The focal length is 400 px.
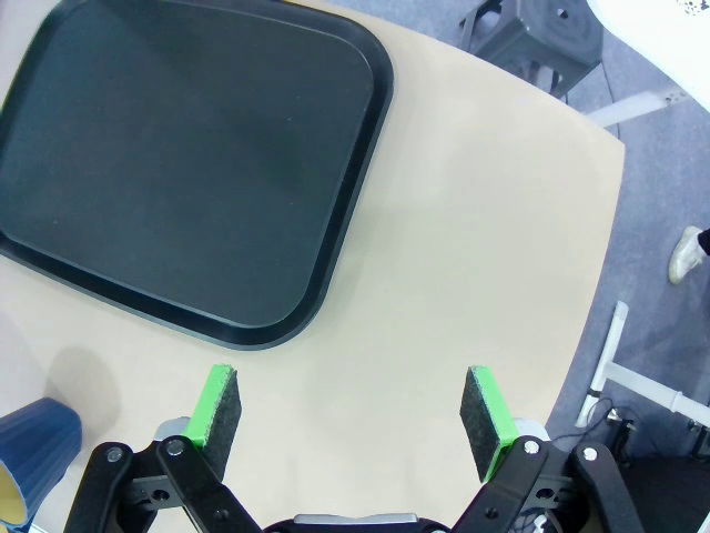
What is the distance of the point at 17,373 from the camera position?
0.28 meters

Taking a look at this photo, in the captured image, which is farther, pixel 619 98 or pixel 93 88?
pixel 619 98

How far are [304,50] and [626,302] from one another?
150.8 centimetres

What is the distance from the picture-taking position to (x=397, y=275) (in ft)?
1.01

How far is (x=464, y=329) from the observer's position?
12.56 inches

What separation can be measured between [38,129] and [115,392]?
0.24 metres

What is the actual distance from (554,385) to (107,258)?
408mm

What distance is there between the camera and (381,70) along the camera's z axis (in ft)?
0.93

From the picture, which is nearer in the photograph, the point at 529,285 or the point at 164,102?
the point at 164,102

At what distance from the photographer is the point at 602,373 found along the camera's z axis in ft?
4.13

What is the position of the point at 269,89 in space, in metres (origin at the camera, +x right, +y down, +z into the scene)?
(-0.067, -0.142, 0.281)

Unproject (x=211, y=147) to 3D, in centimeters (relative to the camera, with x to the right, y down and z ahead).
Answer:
(-11.0, -9.6, 28.0)

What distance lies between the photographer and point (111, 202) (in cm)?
27.5

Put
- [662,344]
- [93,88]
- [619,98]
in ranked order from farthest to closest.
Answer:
[662,344] → [619,98] → [93,88]

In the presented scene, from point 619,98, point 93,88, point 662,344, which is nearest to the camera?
point 93,88

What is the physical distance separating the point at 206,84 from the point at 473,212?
0.24 metres

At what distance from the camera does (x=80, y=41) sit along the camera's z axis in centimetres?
25.5

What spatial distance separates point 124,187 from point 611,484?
341 millimetres

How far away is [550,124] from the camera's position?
0.32m

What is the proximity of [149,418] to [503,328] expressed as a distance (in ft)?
1.02

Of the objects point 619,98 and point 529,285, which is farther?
point 619,98

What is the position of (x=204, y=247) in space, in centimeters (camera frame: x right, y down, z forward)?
(-11.4, -2.1, 28.7)

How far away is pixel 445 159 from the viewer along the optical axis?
0.31 metres
